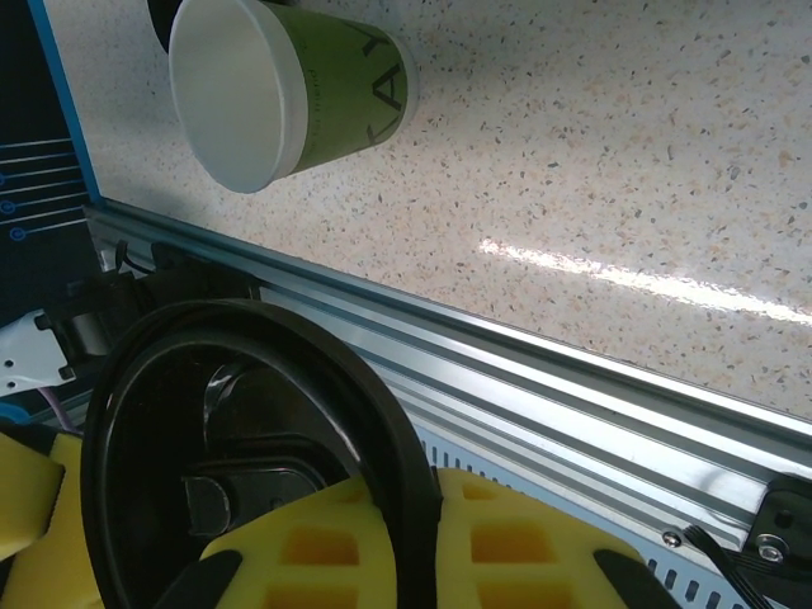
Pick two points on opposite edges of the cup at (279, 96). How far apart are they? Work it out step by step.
Actual size ≈ 12.8 cm
Edges: (173, 96), (416, 96)
Size in pixels = 416 - 173 = 243 px
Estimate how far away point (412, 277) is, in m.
0.34
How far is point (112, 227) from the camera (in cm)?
65.9
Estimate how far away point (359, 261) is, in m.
0.37
